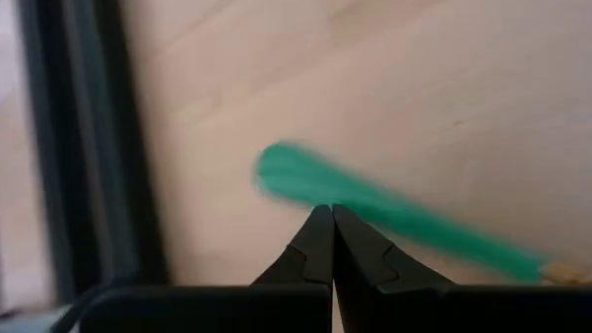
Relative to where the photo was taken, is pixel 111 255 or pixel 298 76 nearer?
pixel 298 76

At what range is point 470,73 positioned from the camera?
0.329 feet

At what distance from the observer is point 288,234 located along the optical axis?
0.13 m

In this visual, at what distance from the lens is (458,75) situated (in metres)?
0.10

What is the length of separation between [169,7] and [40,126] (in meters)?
0.10

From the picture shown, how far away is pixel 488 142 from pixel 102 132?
171mm

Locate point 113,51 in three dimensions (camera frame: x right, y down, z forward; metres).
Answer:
(-0.098, -0.062, 0.171)

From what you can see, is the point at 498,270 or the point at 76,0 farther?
the point at 76,0

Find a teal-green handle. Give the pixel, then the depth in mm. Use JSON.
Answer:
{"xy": [394, 215], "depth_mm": 110}

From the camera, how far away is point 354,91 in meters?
0.12

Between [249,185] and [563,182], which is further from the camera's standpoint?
[249,185]

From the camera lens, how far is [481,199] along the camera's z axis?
3.83 inches

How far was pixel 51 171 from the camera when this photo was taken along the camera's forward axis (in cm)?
17.7

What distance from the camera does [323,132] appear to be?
124 millimetres

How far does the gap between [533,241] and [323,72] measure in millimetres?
89

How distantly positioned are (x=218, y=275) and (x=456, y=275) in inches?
3.80

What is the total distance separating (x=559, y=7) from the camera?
90 mm

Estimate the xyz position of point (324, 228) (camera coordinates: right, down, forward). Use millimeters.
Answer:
(8, 16, 84)
